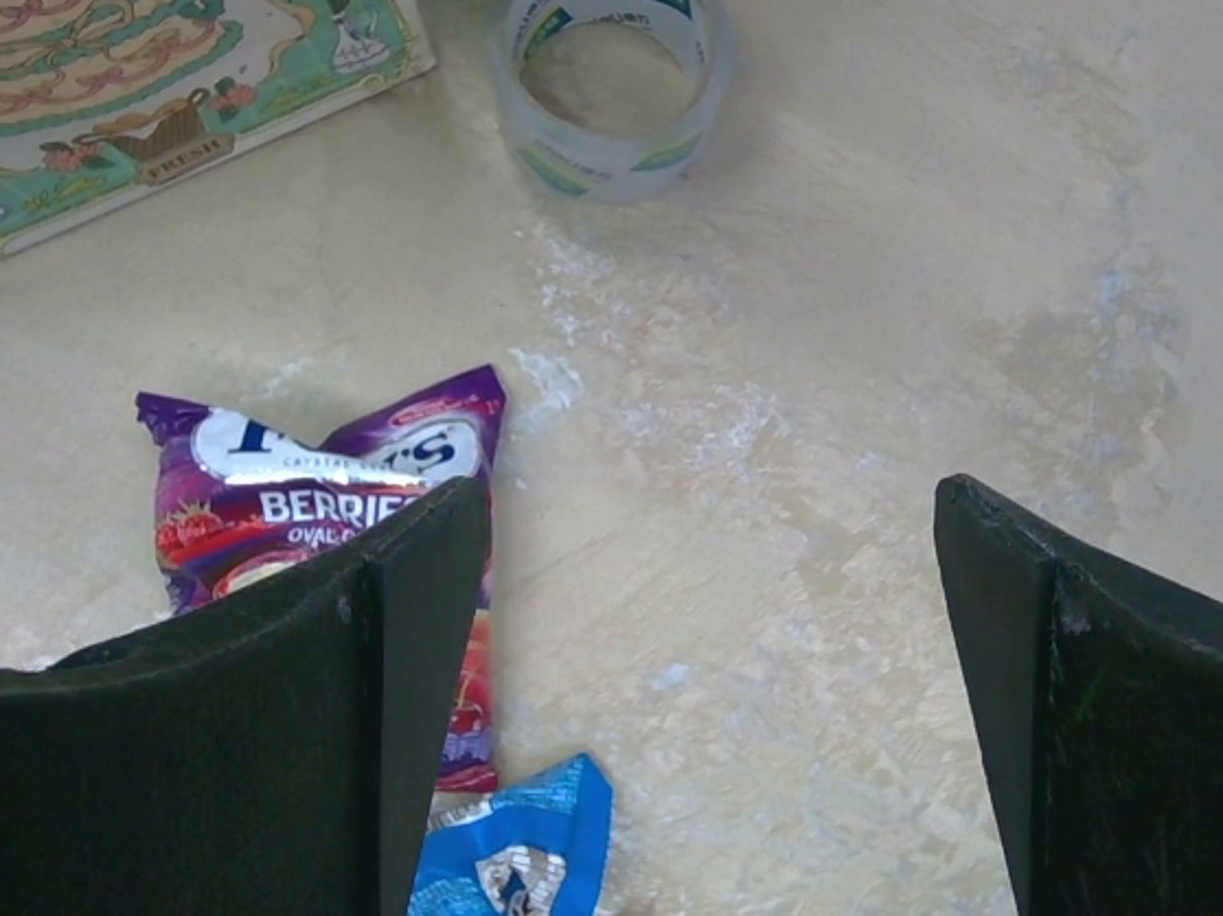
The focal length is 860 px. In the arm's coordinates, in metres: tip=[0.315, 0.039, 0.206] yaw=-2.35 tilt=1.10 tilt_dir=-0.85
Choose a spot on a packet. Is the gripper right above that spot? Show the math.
Packet: pixel (250, 500)
Where the gripper would land: (644, 541)
Error right in the image ≈ -0.129 m
Error up in the image ≈ 0.009 m
Image right, in the arm's axes = (cos(yaw), sin(yaw)) = (cos(-2.35), sin(-2.35)) = (-0.703, -0.711)
Image up, in the arm's axes = (-sin(yaw), cos(yaw)) = (0.711, -0.703)
Move = error right * image right + error up * image up = -0.129 * (-0.703, -0.711) + 0.009 * (0.711, -0.703) = (0.097, 0.085) m
Target = tip + move = (0.315, 0.039) + (0.097, 0.085) = (0.412, 0.124) m
Distance to move = sqrt(0.097^2 + 0.085^2) = 0.129 m
Lined up (within 0.02 m)? 0.129 >= 0.02, so no
